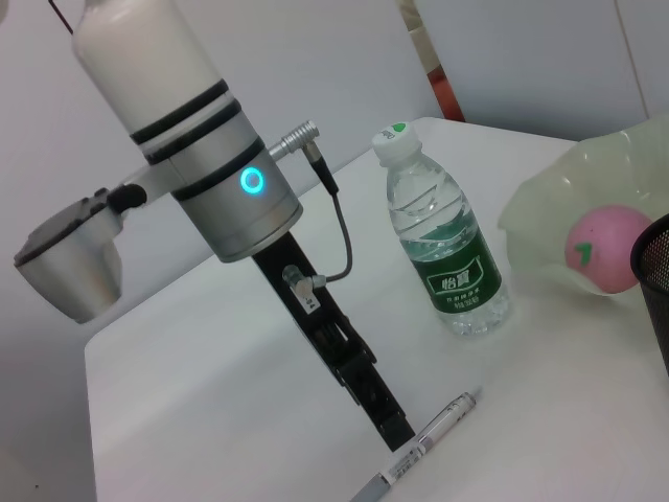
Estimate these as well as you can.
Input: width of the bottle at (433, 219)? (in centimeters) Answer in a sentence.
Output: Side to side, the width of the bottle at (433, 219) is about 5.7 cm.
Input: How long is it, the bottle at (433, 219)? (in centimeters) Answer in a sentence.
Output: The overall length of the bottle at (433, 219) works out to 18.1 cm.
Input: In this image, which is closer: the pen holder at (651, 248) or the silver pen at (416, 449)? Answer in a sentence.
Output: Weighing the pen holder at (651, 248) against the silver pen at (416, 449) for camera distance, the nearer is the pen holder.
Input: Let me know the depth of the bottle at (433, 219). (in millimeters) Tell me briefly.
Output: The bottle at (433, 219) sits 462 mm from the camera.
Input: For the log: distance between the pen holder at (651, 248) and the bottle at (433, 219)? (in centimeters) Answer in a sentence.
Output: The straight-line distance between the pen holder at (651, 248) and the bottle at (433, 219) is 15.1 cm.
